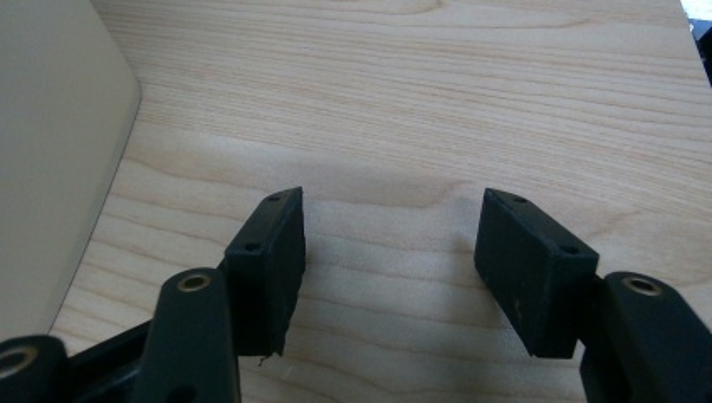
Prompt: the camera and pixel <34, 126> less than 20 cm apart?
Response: yes

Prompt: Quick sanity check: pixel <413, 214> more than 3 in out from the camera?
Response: yes

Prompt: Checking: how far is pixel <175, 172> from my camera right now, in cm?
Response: 12.6 cm

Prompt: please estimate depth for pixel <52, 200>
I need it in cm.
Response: 9.8 cm

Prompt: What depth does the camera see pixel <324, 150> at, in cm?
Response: 13.0 cm

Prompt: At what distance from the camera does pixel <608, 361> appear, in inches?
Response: 2.4 in

